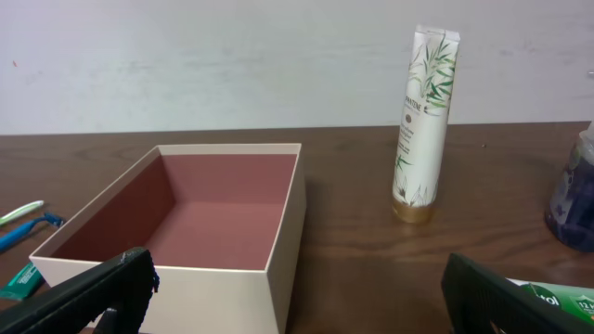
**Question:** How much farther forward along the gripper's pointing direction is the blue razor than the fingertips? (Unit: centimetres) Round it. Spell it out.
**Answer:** Twenty-three centimetres.

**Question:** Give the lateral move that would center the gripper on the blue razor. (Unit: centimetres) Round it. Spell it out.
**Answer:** Left: thirty-five centimetres.

